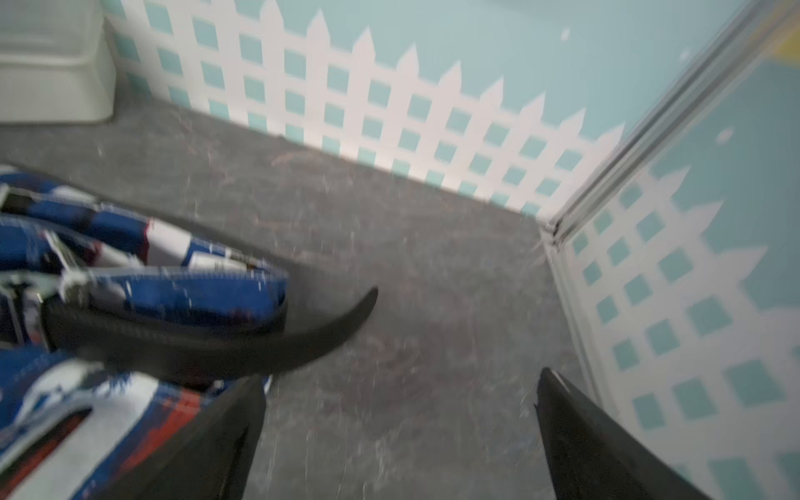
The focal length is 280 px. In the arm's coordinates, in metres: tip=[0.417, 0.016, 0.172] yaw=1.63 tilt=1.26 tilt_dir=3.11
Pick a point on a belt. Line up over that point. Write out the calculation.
Belt: at (216, 346)
Spot straight below the gripper: (338, 481)
Offset right in the image ≈ -0.094 m
Offset up in the image ≈ 0.053 m
Image right, in the arm's axes = (cos(yaw), sin(yaw)) = (cos(1.63), sin(1.63)) = (-0.059, 0.998)
Image up, in the arm's axes = (-sin(yaw), cos(yaw)) = (-0.998, -0.059)
Move = offset right · image right + offset up · image up = -0.094 · (-0.059, 0.998) + 0.053 · (-0.998, -0.059) = (-0.047, -0.097) m
New position = tip + move = (0.417, 0.016) + (-0.047, -0.097) = (0.370, -0.081) m
Length of the move = √((-0.047)² + (-0.097)²) = 0.108 m
Lined up before moving (within 0.02 m)? 0.108 ≥ 0.02, so no
